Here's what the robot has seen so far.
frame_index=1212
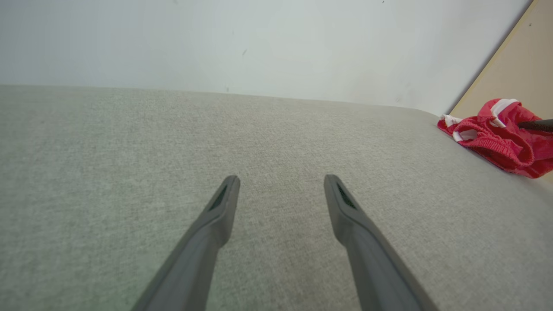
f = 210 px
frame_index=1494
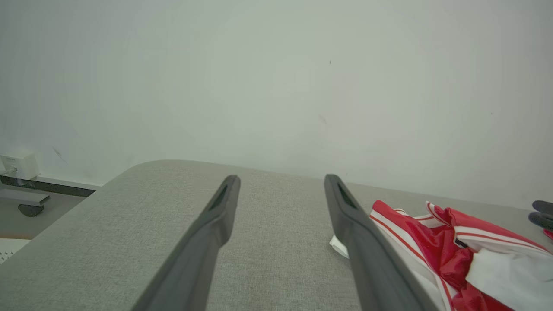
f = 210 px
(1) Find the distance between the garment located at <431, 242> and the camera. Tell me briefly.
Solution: Estimated at 24.5 centimetres.
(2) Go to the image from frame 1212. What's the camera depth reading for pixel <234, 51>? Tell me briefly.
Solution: Maybe 48.7 centimetres.
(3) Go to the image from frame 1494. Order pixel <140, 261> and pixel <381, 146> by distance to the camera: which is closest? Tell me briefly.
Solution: The nearer one is pixel <140, 261>.
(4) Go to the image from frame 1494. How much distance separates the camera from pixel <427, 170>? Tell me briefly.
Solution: I'd estimate 72.3 centimetres.
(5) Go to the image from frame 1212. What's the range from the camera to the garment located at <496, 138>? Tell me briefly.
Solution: That's 30.0 centimetres.
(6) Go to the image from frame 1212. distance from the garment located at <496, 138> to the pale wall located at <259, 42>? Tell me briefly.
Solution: roughly 48.0 centimetres
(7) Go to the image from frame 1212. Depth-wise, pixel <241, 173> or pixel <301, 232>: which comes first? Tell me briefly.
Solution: It's pixel <301, 232>.
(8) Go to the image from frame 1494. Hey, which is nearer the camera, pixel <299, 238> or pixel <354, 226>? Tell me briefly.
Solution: Pixel <354, 226> is closest.
